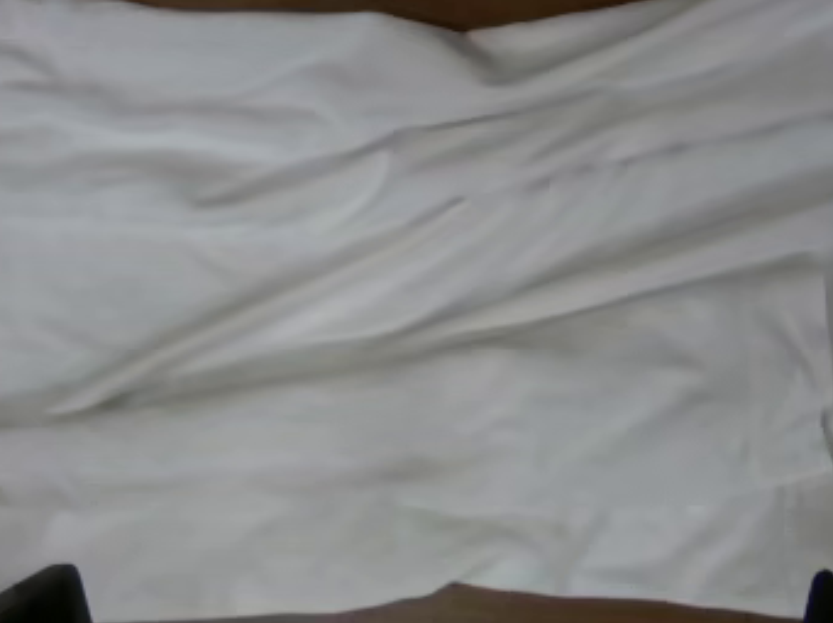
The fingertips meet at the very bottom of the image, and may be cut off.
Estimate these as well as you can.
> How far should you strafe to line up with the white cloth at (311, 311)? Give it in inches.
Left by 2.4 inches
> How far must the jaws travel forward to reach the level of the white cloth at (311, 311)? Give it in inches.
~8.5 inches
